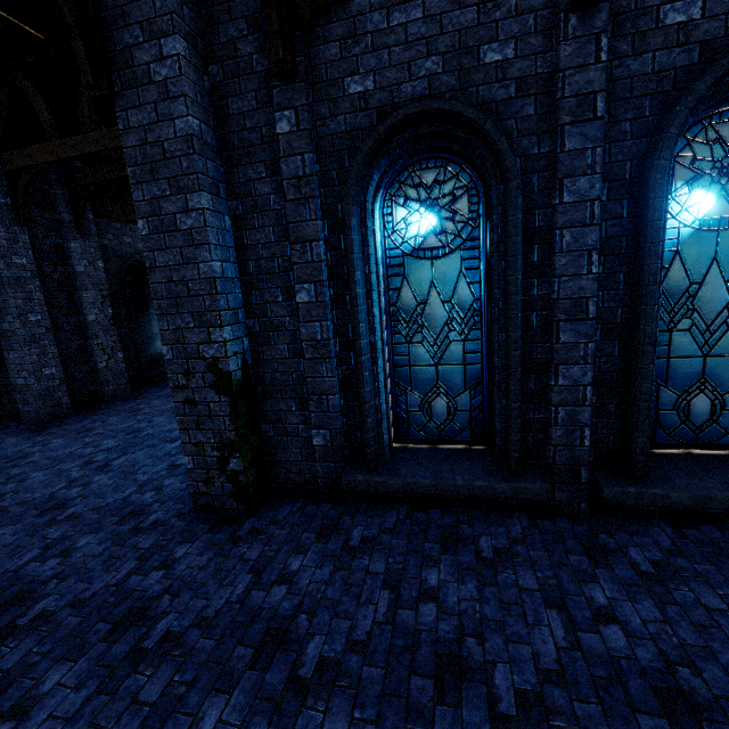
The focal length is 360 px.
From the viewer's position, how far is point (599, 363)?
13.3ft

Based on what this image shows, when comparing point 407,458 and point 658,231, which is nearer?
point 658,231

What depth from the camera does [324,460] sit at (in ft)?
16.6

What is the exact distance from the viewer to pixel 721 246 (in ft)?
12.8

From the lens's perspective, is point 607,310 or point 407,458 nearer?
point 607,310

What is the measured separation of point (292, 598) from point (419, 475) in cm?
192

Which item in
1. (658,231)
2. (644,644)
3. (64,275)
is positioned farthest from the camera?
(64,275)

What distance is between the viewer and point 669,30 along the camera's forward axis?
3.33 meters

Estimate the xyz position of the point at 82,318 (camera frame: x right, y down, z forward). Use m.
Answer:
(-8.73, -1.43, 11.28)

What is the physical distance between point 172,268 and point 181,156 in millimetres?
1251

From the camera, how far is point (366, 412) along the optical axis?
4520 mm

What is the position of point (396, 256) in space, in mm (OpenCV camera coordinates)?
(417, -1383, 4684)

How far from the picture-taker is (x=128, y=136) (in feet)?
13.8

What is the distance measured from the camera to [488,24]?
11.9 feet

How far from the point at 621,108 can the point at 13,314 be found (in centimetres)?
1301

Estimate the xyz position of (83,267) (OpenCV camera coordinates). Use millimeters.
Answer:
(-8624, -2991, 11195)

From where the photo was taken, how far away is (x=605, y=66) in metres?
3.44

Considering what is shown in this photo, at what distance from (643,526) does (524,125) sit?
4.61 metres

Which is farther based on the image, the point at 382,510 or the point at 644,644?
the point at 382,510

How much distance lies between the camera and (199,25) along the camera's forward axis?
13.8 ft

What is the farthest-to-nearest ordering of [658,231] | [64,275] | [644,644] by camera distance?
[64,275] > [658,231] > [644,644]

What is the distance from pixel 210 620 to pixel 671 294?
5.89m

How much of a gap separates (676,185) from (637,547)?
12.7 feet
